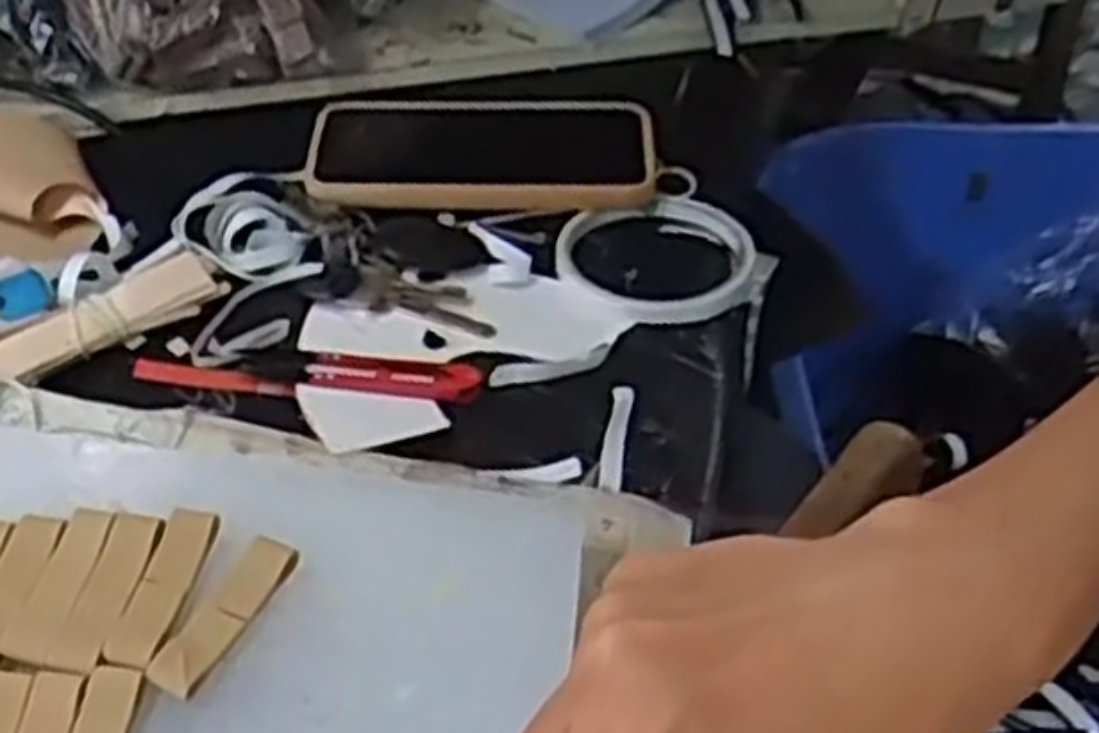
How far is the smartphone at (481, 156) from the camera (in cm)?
63.1
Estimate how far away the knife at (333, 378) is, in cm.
53.6
